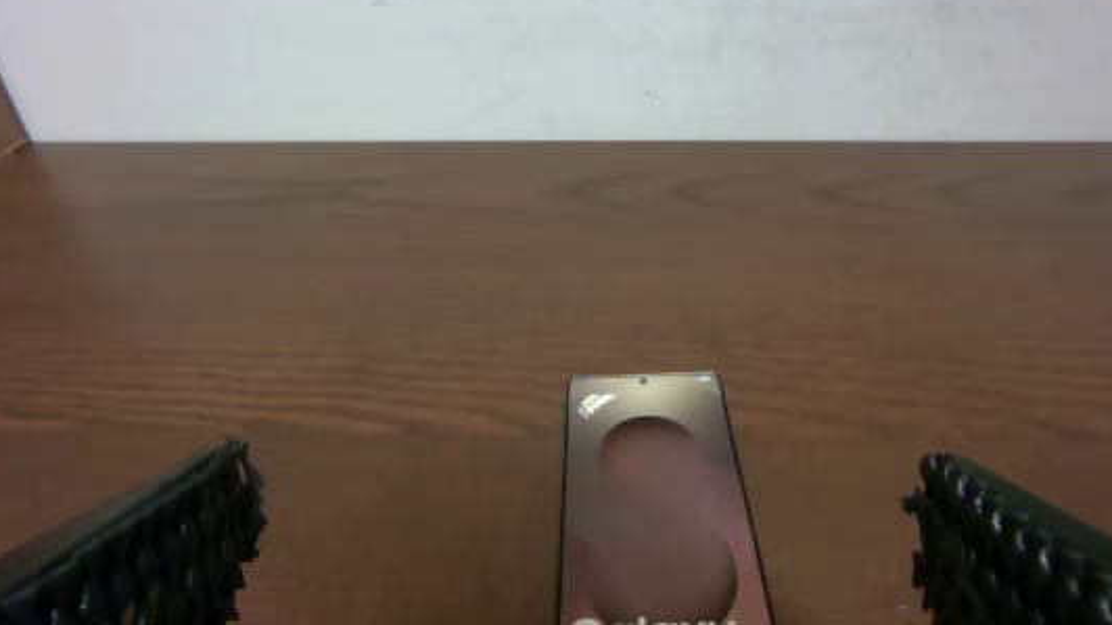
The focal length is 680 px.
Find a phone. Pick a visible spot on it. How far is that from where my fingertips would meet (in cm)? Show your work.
Where the fingertips would meet: pixel (592, 490), depth ≈ 9.5 cm
Phone: pixel (661, 554), depth ≈ 26.1 cm
Ahead = object depth − fingertip depth = 26.1 − 9.5 = 16.6 cm
Right of the fingertips ≈ 2.5 cm
Down from the fingertips ≈ 8.4 cm
Total distance = √(ahead² + right² + down²) = √(16.6² + 2.5² + 8.4²) = 18.8 cm
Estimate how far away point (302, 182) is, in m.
0.54
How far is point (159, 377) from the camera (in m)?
0.35
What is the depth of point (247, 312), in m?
0.40
